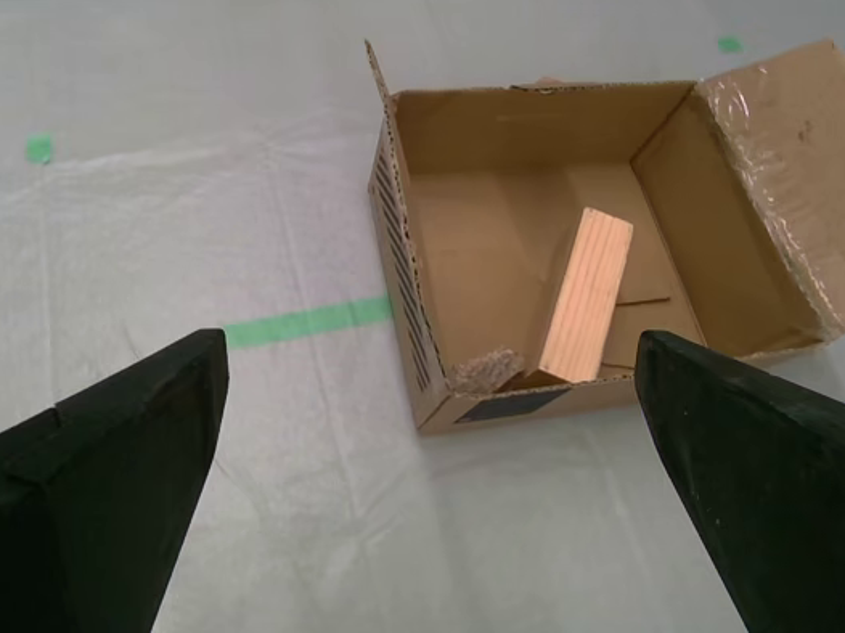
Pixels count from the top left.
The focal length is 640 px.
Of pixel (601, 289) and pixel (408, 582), pixel (408, 582) is lower.
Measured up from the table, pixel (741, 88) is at 12.9 centimetres.
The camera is 42.0 centimetres above the table.
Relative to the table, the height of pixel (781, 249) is 10.9 centimetres.
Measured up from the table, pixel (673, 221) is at 2.8 centimetres.
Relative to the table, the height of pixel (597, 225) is 7.2 centimetres.
